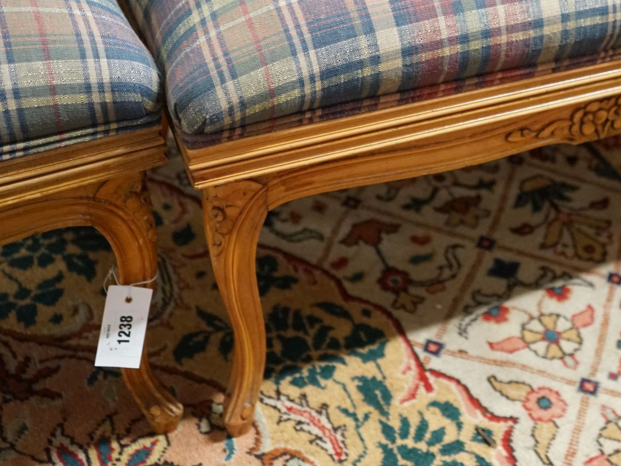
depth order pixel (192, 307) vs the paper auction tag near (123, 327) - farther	Pixel (192, 307)
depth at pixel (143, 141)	115.2 cm
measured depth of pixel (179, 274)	158.8 cm
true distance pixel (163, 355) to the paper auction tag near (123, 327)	27.2 cm
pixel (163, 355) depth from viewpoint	148.6 cm
